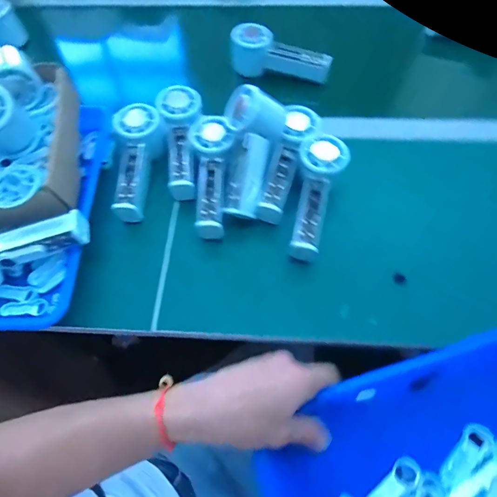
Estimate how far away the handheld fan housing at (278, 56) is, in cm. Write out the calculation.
Opposite edges: (229, 48), (332, 58)
Actual size ≈ 16.1 cm
Size in the image = sqrt((332 - 229)^2 + (58 - 48)^2) = 103 px
Focal length ≈ 360 px
Depth = focal length * actual size / size in the image = 360 * 16.1 / 103 = 56.3 cm
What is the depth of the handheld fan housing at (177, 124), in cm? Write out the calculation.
Opposite edges: (175, 85), (193, 199)
Actual size ≈ 15.5 cm
Size in the image = sqrt((193 - 175)^2 + (199 - 85)^2) = 115 px
Depth = focal length * actual size / size in the image = 360 * 15.5 / 115 = 48.5 cm
